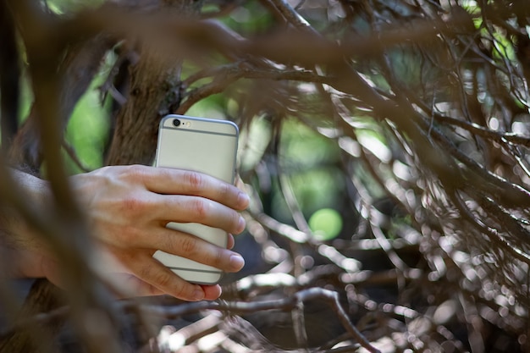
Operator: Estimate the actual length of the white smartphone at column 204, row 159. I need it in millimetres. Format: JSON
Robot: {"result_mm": 137}
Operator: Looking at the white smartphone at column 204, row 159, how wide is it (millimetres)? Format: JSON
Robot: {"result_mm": 66}
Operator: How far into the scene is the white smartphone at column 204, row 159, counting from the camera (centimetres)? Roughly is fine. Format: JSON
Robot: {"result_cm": 80}
